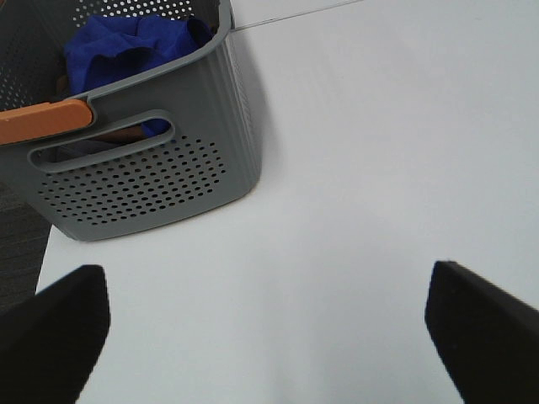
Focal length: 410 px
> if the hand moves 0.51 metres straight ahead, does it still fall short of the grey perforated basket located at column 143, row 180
No
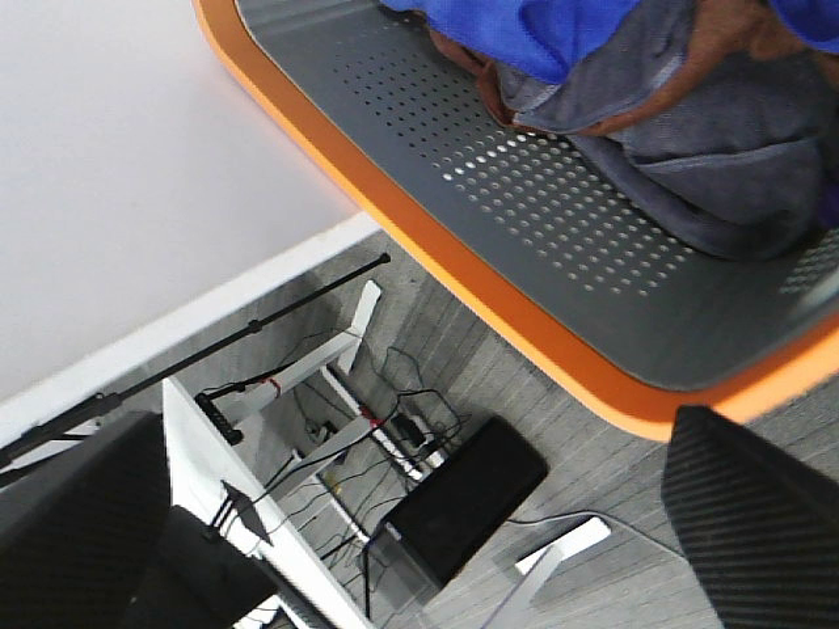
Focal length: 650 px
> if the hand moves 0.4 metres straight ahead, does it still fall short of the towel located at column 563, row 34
No
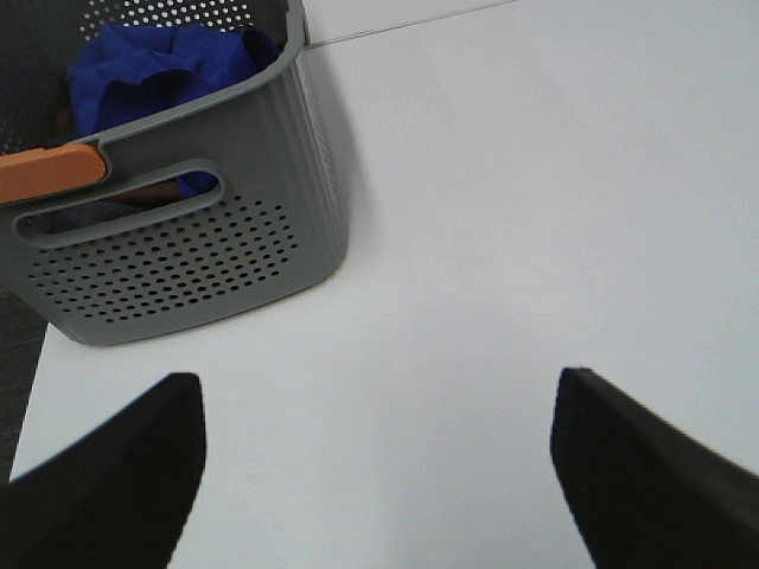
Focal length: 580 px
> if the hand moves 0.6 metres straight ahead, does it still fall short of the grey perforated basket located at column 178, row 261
No
